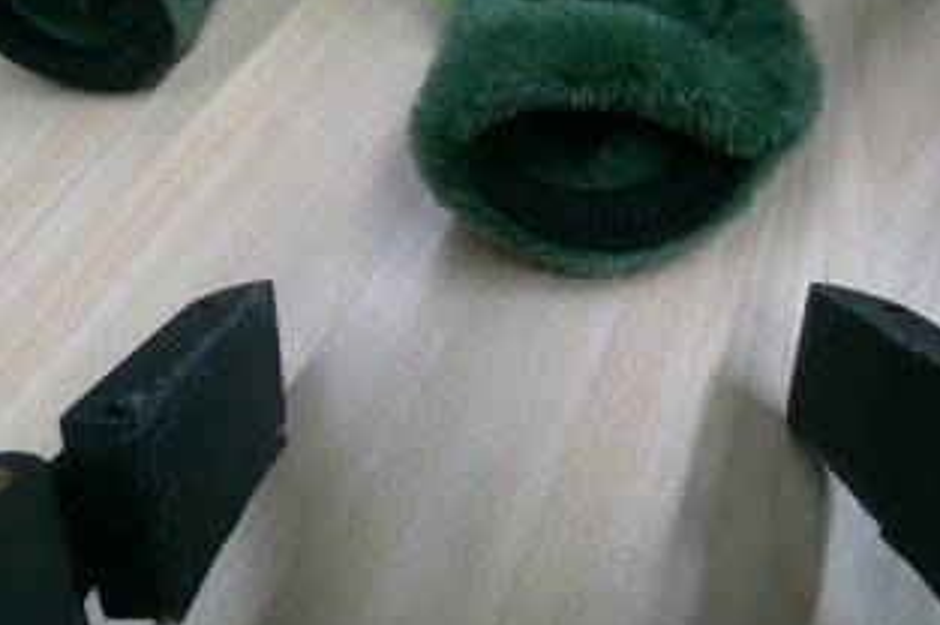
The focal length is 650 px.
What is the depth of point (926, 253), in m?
0.12
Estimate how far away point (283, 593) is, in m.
0.09
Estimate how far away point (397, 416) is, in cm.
10.3
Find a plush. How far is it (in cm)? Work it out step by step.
Position in the image: (620, 103)
Opposite edges: (418, 96), (821, 96)
Apparent span = 821 - 418 = 403 px
Actual span ~ 6.3 cm
Distance from the camera = focal length * actual span / apparent span = 650 * 6.3 / 403 = 10.2 cm
